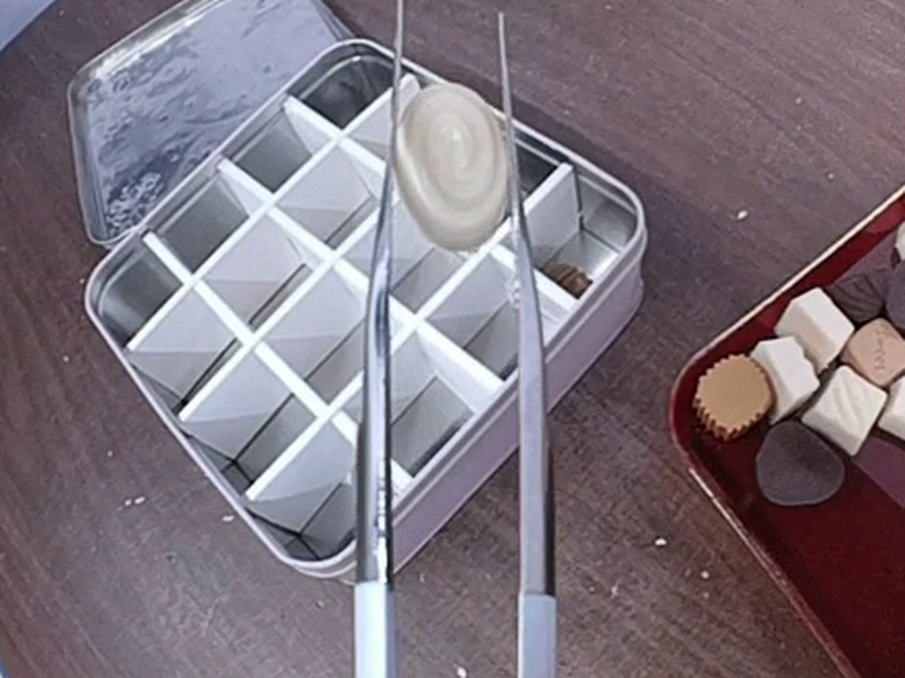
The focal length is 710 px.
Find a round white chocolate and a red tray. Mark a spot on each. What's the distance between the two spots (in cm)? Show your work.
Round white chocolate: at (454, 161), depth ~ 14.1 cm
Red tray: at (903, 568), depth ~ 22.5 cm
Difference in the image plane ~ 21.5 cm
Depth difference = 22.5 - 14.1 = 8.4 cm
Total distance = sqrt(difference in the image plane**2 + depth difference**2) = sqrt(21.5**2 + 8.4**2) = 23.1 cm
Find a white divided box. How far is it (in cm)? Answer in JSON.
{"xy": [477, 462], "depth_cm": 25.5}
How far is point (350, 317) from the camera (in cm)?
30.1
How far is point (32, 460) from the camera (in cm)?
33.2
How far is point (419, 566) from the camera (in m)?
0.271
